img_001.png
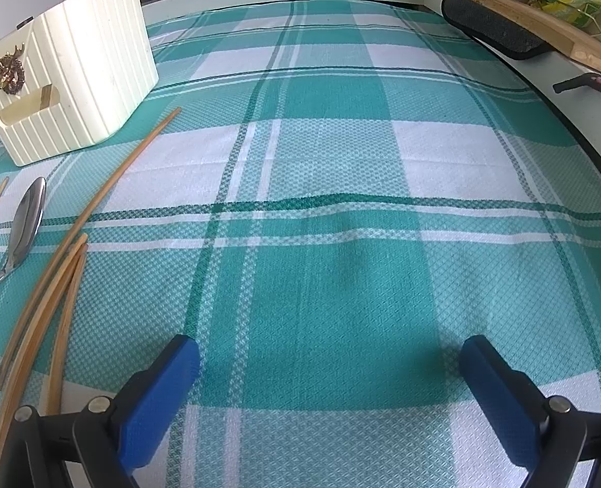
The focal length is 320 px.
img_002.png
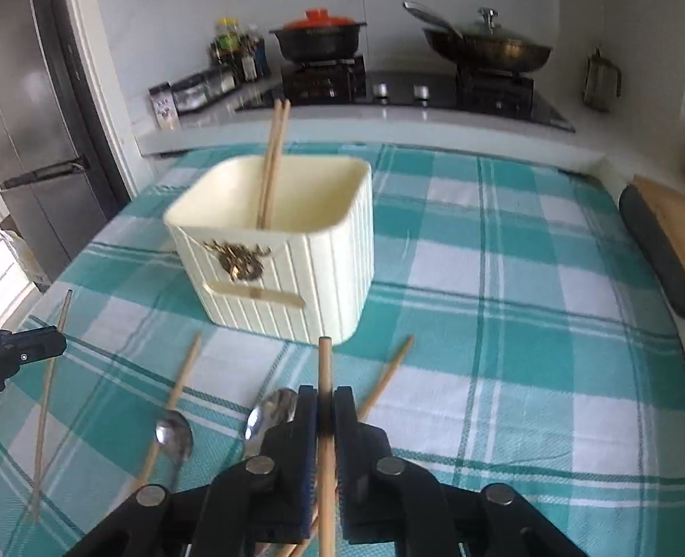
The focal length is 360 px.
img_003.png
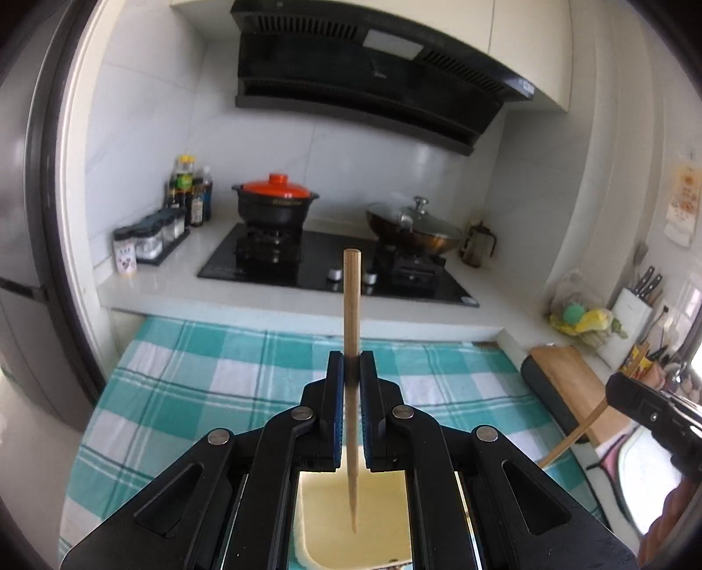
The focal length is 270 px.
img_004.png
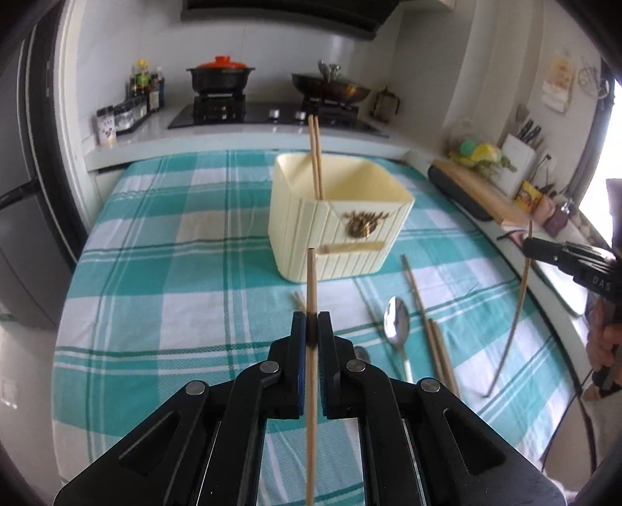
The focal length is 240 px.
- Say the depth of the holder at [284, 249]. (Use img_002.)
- 247mm
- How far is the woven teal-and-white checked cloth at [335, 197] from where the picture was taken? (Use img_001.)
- 154mm
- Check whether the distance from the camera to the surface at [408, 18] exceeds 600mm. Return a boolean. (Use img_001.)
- false
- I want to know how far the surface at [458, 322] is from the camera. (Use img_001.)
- 111mm
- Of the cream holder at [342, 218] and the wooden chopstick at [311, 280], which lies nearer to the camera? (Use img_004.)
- the wooden chopstick
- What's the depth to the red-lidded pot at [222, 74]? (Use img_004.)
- 571mm
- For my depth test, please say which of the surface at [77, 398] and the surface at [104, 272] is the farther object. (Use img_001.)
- the surface at [104, 272]
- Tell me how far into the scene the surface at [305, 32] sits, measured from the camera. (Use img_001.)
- 336mm
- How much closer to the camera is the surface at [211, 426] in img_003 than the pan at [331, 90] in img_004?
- 360mm
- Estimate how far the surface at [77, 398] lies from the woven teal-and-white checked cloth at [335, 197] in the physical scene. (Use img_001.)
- 156mm
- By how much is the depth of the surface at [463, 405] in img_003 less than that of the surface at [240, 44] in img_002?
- 476mm
